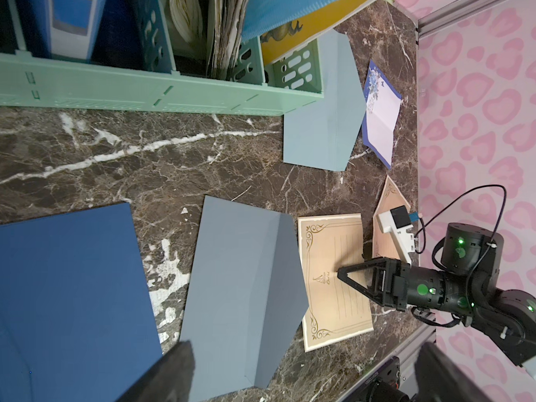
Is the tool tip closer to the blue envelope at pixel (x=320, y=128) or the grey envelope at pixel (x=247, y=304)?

It would be the grey envelope.

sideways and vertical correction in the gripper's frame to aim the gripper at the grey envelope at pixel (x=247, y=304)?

It's 7.5 cm left and 17.4 cm down.

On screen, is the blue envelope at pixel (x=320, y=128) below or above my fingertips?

The blue envelope at pixel (x=320, y=128) appears above the fingertips in the photo.

